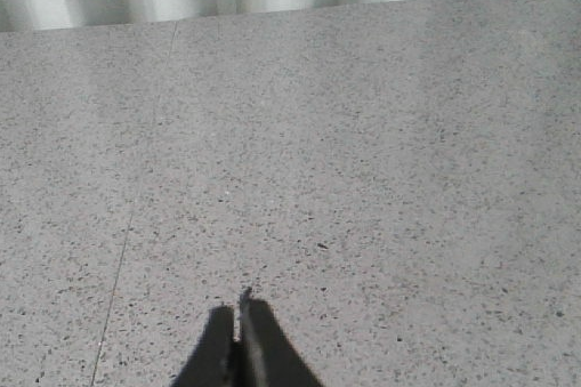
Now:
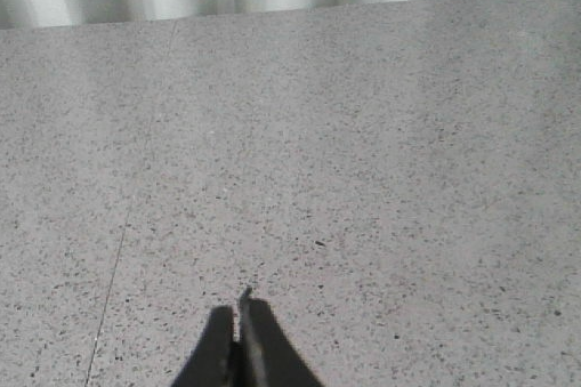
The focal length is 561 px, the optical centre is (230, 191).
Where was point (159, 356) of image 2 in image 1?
[163, 361]
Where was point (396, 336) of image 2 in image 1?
[399, 338]
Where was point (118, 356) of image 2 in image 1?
[122, 361]
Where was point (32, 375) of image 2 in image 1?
[37, 380]
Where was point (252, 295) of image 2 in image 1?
[253, 296]
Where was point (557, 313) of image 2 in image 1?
[559, 314]
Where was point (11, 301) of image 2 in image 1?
[16, 307]
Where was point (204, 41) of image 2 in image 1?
[205, 42]
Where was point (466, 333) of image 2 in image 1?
[468, 335]
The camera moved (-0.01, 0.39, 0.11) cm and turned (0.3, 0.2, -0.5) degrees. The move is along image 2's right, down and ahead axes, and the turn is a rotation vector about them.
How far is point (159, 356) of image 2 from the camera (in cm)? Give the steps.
Match in image 1: (163, 361)
Lens distortion: small
Corrected for the turn = (163, 361) rotated by (-0.3, -0.2, 0.5) degrees = (159, 364)
Parallax in y = 364 − 356 = 8 px, too small to triangulate
Estimated depth ≈ 28.9 cm
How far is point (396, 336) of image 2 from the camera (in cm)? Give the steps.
Match in image 1: (399, 338)
Lens distortion: small
Corrected for the turn = (399, 338) rotated by (-0.3, -0.2, 0.5) degrees = (396, 342)
Parallax in y = 342 − 336 = 6 px, too small to triangulate
Estimated depth ≈ 28.8 cm
